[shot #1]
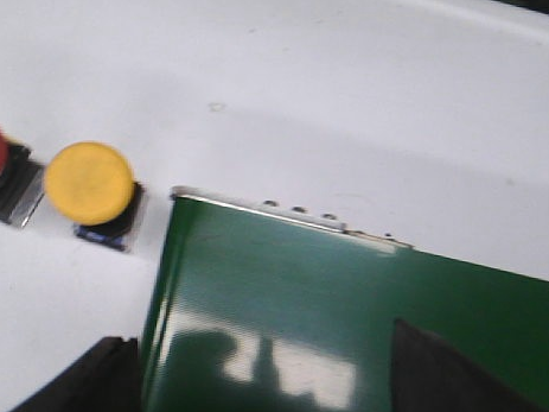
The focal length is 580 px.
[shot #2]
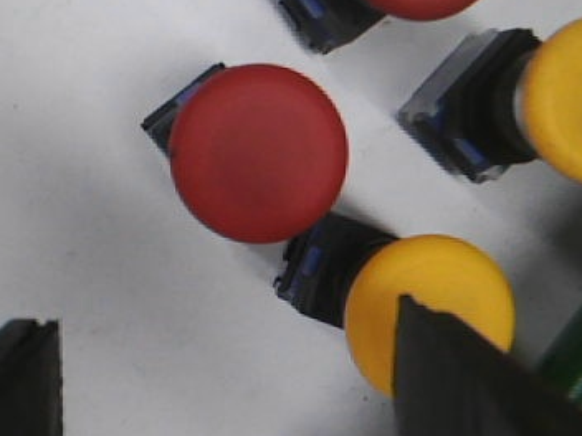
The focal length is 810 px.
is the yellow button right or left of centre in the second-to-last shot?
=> left
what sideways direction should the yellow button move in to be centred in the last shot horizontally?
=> left
